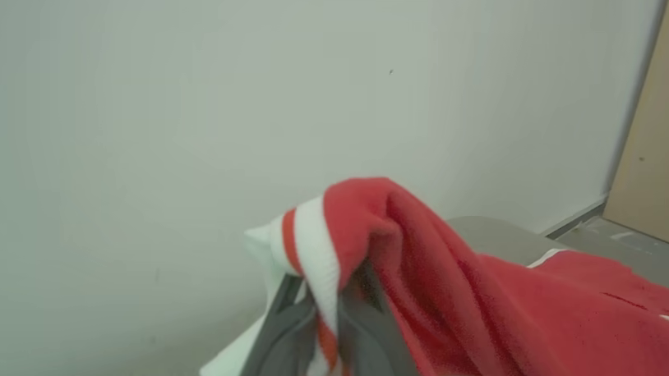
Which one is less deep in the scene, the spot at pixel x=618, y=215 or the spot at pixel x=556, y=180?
The spot at pixel x=556, y=180.
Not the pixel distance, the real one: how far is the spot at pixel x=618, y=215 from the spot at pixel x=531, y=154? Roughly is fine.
Roughly 0.59 m.
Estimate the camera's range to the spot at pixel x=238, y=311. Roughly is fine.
Roughly 0.40 m.
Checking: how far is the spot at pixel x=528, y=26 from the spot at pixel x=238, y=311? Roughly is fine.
Roughly 0.61 m.
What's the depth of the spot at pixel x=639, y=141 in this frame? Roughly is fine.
Roughly 1.10 m.
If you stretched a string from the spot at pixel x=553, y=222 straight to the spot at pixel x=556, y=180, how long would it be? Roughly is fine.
Roughly 0.13 m.
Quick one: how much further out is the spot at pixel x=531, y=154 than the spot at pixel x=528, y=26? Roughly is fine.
Roughly 0.15 m.
